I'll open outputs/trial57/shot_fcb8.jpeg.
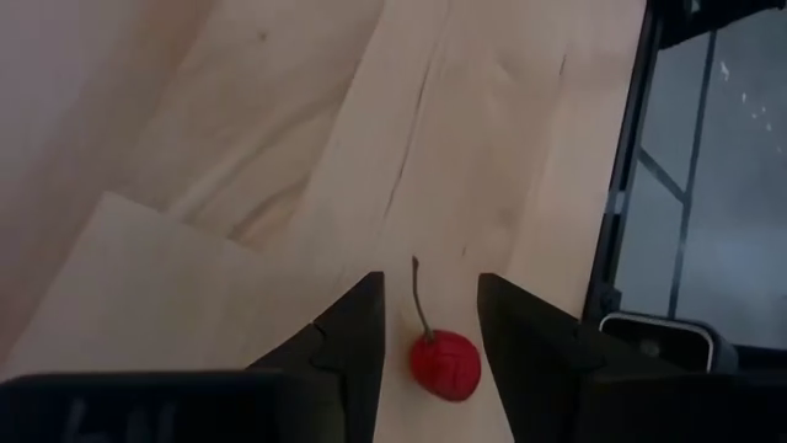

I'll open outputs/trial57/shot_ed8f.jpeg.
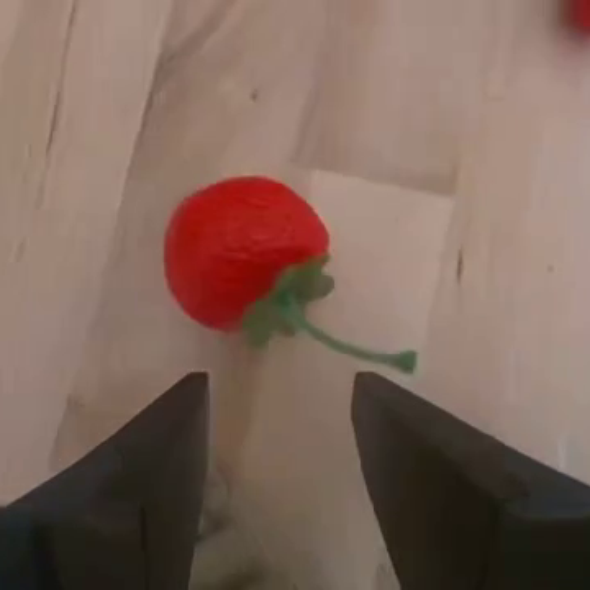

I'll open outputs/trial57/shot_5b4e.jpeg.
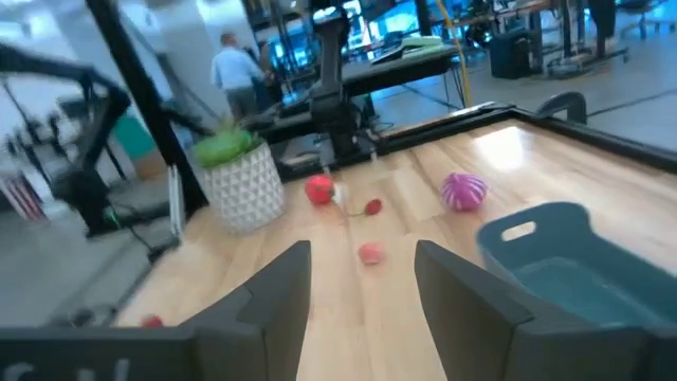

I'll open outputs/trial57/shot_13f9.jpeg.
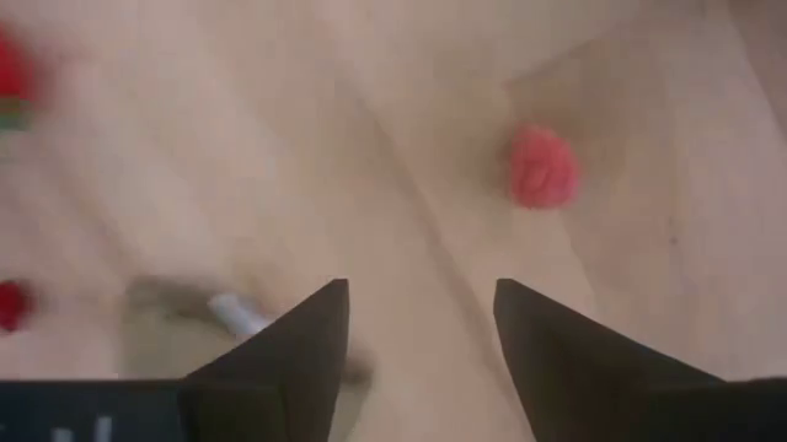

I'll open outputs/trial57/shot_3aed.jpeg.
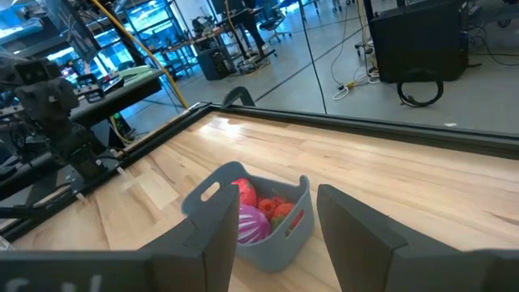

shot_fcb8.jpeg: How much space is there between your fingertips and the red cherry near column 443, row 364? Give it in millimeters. 43 mm
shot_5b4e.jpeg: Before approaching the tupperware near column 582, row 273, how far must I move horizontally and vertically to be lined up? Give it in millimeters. right 209 mm and down 118 mm
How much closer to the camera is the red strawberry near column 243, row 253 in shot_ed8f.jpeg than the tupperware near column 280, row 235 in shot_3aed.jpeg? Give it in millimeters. 116 mm
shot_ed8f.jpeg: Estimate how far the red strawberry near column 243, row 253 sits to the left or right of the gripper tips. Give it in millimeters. left 9 mm
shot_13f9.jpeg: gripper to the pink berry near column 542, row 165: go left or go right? right
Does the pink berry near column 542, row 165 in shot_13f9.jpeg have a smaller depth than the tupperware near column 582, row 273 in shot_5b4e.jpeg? yes
